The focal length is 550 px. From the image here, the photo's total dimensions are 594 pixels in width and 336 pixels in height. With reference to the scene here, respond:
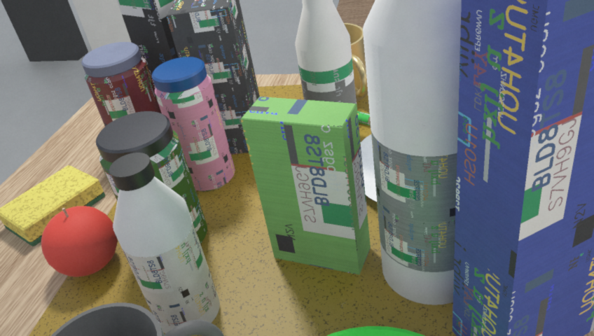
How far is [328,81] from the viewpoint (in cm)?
60.0

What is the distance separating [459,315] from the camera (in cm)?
42.2

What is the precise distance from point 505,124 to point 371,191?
0.29 m

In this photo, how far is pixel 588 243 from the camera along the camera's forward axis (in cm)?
35.5

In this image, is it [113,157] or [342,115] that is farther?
[113,157]

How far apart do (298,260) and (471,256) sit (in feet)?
0.64

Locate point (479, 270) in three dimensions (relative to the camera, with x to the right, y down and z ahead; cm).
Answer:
(12.2, 6.9, 37.0)

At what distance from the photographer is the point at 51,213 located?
0.61 metres

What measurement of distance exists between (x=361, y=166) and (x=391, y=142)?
0.280ft

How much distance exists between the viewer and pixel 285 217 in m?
0.50

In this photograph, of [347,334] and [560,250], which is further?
[347,334]

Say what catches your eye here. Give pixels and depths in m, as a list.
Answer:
- box [221,56]: 0.619 m
- sponge [49,202]: 0.627 m
- bottle [161,245]: 0.420 m

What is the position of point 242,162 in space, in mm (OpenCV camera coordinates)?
(-67, -6, 682)

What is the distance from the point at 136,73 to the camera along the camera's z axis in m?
0.65

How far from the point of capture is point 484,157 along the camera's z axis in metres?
0.32

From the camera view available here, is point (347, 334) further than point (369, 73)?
Yes

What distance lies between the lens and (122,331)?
390mm

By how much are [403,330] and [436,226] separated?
0.08 m
